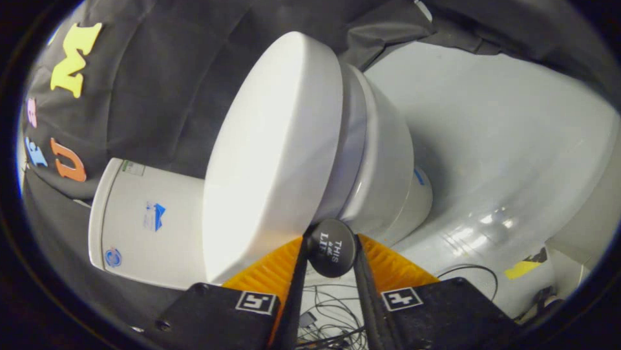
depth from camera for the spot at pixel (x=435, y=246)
35.5cm
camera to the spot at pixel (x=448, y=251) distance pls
32.8cm
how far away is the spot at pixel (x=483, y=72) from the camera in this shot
32.1cm
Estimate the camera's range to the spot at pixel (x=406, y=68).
53.5cm
